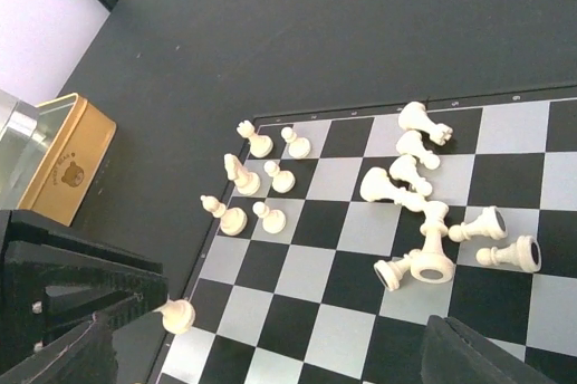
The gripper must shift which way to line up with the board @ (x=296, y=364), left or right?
Right.
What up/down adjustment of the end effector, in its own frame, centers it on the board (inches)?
Down by 4.2 in.
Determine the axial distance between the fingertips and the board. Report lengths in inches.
3.6 in.
